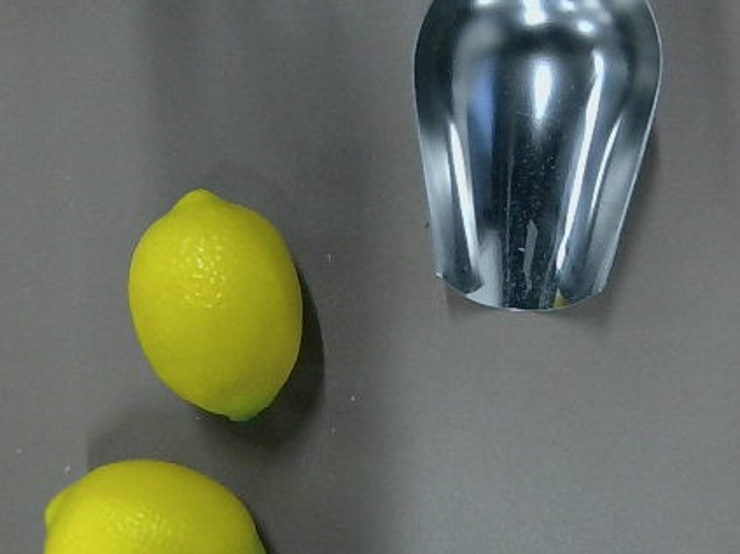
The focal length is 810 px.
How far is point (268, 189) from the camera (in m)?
0.367
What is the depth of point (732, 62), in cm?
35.3
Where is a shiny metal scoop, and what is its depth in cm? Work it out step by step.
Pixel: (537, 53)
Edge pixels: (415, 78), (658, 78)
Span in pixels = 658 - 415 = 243 px
Physical span ~ 9.7 cm
Depth = focal length * physical span / span in pixels = 810 * 9.7 / 243 = 32.3 cm
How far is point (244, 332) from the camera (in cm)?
30.8
